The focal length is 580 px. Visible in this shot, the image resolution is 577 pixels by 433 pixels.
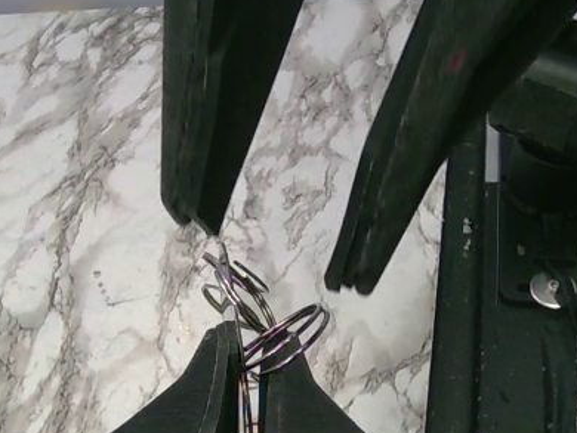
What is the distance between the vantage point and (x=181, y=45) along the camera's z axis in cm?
9.0

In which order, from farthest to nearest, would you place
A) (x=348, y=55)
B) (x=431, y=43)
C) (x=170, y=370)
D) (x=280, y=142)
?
(x=348, y=55) > (x=280, y=142) > (x=170, y=370) > (x=431, y=43)

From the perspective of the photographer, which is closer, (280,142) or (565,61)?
(565,61)

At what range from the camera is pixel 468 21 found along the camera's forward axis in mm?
77

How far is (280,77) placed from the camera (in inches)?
23.26

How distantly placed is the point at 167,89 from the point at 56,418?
38.1 centimetres

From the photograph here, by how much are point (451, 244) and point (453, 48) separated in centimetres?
37.9

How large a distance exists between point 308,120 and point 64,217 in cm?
24.0

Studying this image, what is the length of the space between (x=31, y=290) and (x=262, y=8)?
17.39 inches

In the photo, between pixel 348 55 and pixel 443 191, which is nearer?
pixel 443 191

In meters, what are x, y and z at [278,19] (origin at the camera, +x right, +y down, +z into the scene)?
(-0.002, -0.037, 0.114)

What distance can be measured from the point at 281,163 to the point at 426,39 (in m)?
0.441

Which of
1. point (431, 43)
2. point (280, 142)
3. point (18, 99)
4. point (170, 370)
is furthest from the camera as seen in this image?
point (18, 99)

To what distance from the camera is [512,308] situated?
1.306 ft

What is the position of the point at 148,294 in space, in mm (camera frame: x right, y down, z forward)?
(-111, 62, 456)

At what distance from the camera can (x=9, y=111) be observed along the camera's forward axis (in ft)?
2.093

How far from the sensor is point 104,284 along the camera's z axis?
47.0 cm

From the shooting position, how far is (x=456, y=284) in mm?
421

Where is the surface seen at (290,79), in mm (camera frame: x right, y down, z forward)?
(2, -134, 586)

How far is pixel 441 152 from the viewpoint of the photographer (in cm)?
8.6

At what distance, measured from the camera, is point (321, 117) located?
1.792ft

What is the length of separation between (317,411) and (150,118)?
53.4cm
